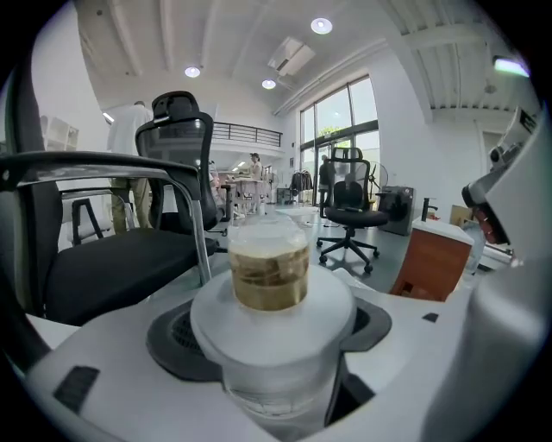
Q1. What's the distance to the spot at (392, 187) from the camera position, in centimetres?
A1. 171.9cm

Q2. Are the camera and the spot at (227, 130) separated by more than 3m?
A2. yes

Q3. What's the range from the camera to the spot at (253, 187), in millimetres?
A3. 2040mm

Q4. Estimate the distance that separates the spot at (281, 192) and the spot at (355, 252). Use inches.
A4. 194.6in

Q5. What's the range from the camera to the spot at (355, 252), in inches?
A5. 41.9in

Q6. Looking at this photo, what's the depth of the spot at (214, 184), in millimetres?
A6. 2094mm

